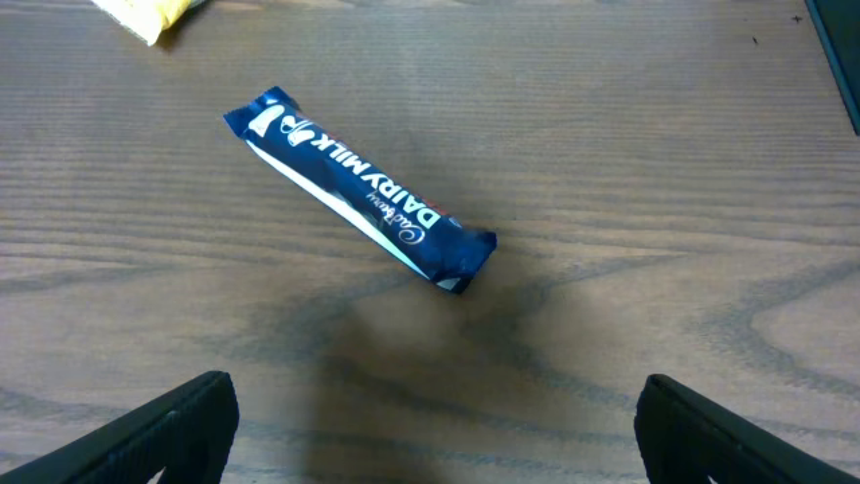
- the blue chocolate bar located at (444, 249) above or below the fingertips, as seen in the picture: Above.
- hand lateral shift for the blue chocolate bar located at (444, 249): Right 0.5 centimeters.
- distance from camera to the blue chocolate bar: 19.1 centimeters.
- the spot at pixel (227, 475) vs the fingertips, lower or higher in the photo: Lower.
